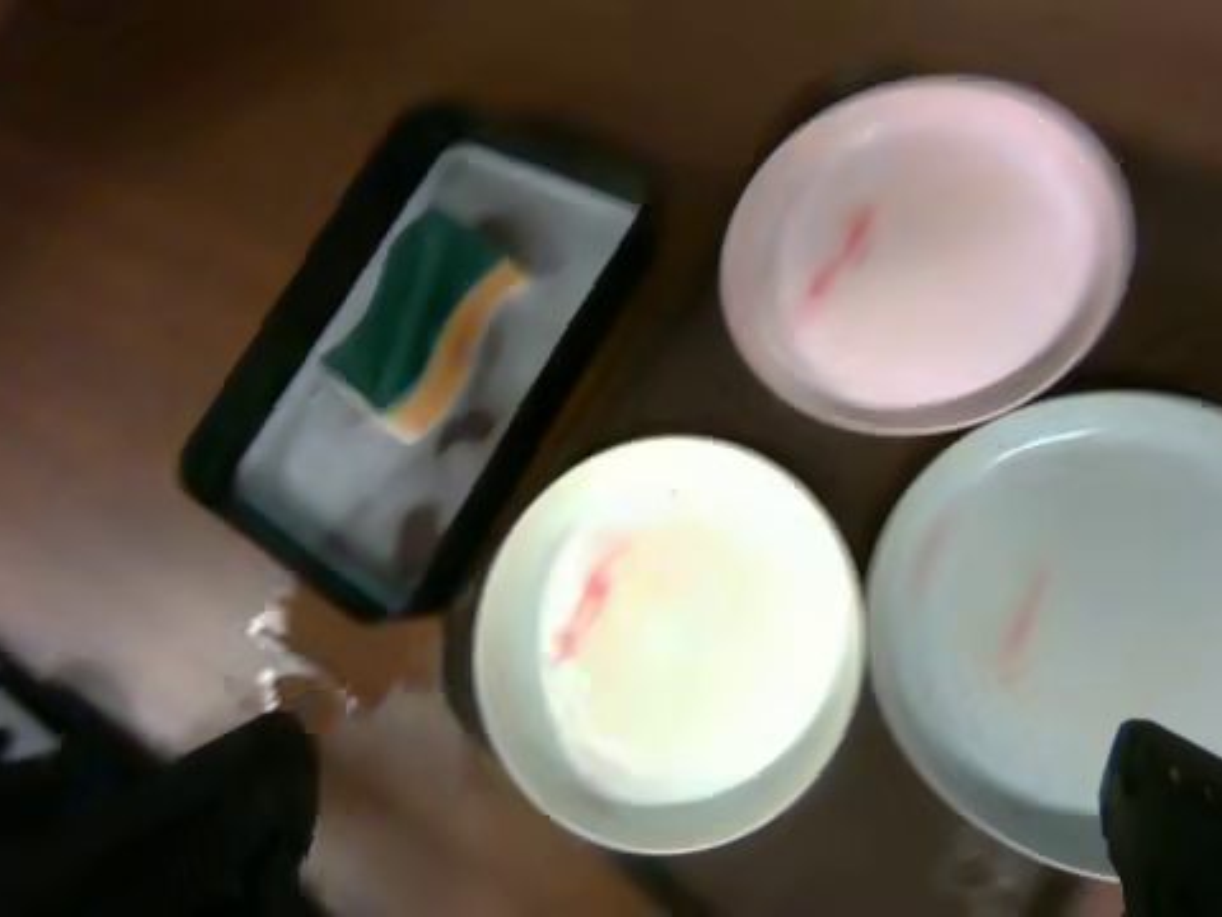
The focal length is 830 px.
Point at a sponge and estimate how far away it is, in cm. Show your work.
Location: (403, 357)
Endpoints: (372, 410), (477, 232)
Size in the image = √((477 − 372)² + (410 − 232)²) = 207 px
True size ≈ 11.6 cm
Depth = focal length × true size ÷ size in the image = 830 × 11.6 ÷ 207 = 46.5 cm
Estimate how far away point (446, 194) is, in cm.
52.0
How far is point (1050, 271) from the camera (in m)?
0.40
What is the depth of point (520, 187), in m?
0.50
